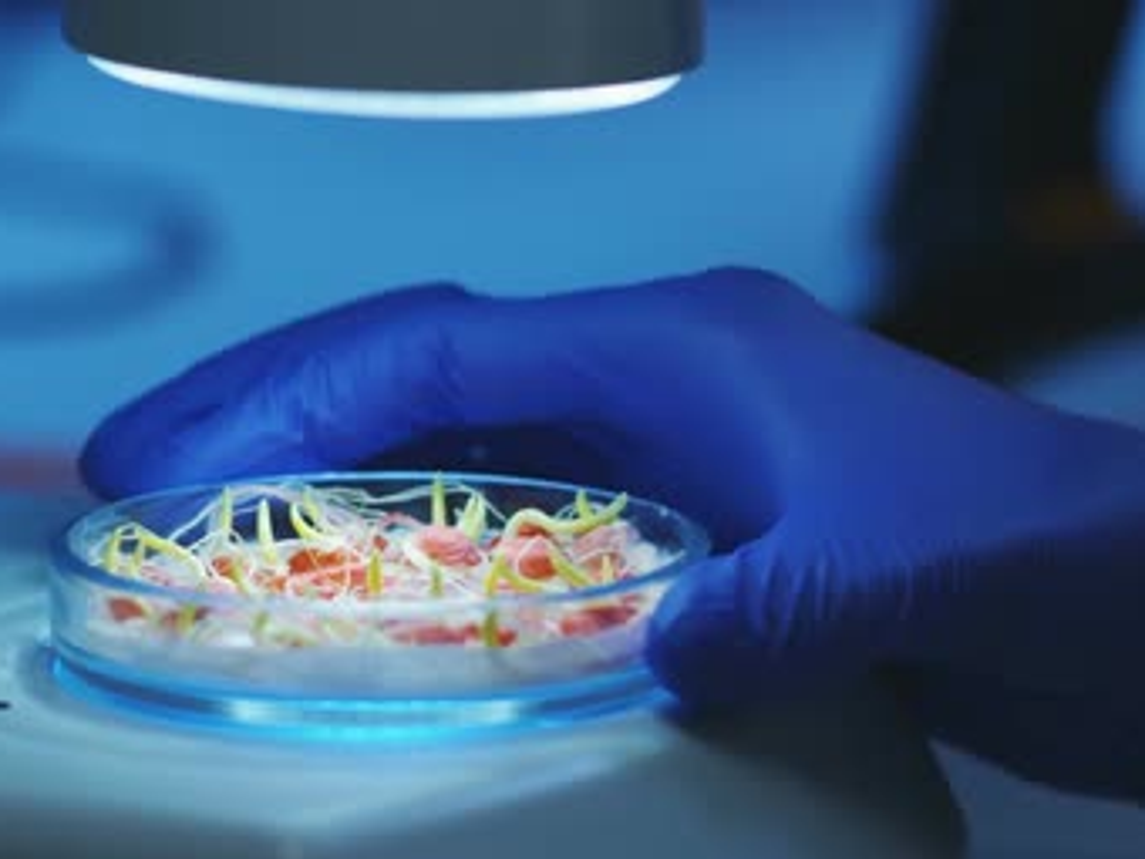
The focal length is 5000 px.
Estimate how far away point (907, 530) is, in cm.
70.4
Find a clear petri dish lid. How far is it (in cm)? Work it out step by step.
Location: (368, 601)
Endpoints: (52, 608), (705, 554)
Apparent span = √((705 - 52)² + (608 - 554)²) = 655 px
Physical span ≈ 9.0 cm
Depth = focal length · physical span / apparent span = 5000 · 9.0 / 655 = 68.7 cm
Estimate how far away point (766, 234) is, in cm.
89.5
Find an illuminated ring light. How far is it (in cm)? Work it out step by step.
Location: (399, 99)
Endpoints: (89, 58), (675, 85)
Apparent span = √((675 - 89)² + (85 - 58)²) = 587 px
Physical span ≈ 7.4 cm
Depth = focal length · physical span / apparent span = 5000 · 7.4 / 587 = 63.0 cm
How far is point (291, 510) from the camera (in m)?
0.733
